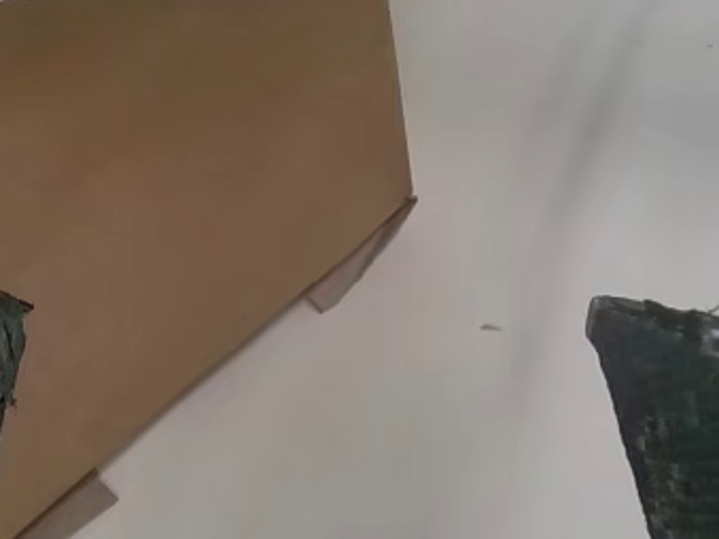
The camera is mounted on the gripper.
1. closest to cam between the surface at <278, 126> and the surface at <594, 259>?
the surface at <278, 126>
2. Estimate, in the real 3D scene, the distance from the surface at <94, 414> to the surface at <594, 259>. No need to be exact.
18 cm
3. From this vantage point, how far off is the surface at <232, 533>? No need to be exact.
23 cm
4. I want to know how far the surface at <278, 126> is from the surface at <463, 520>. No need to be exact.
12 cm
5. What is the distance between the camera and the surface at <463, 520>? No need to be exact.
24 cm
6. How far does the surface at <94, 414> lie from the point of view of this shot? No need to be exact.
22 cm
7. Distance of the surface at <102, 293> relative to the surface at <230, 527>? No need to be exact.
7 cm
